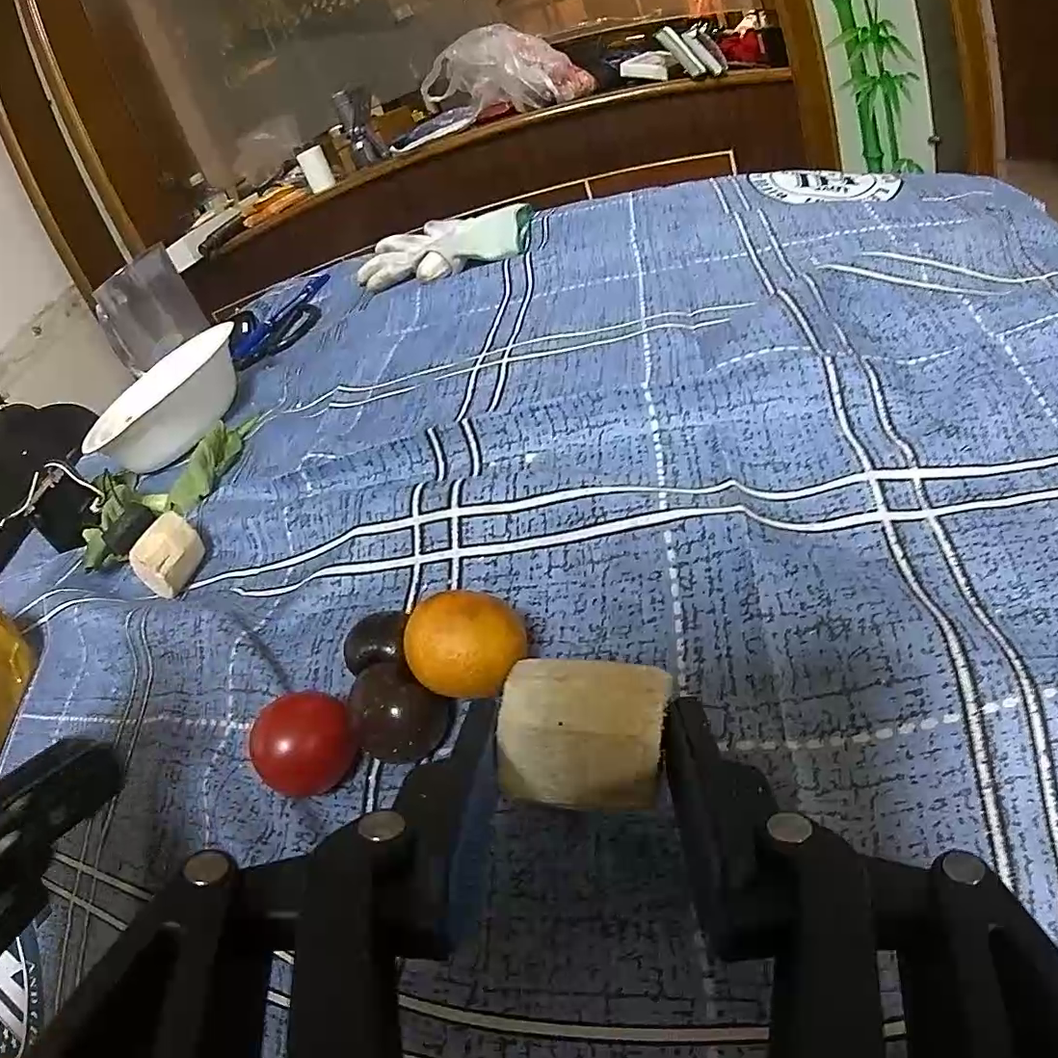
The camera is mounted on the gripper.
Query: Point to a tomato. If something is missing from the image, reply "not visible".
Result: (302, 744)
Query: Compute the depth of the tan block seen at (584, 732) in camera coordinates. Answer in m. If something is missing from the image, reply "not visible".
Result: 0.102 m
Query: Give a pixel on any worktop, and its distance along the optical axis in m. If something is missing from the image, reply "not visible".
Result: (878, 414), 0.185 m
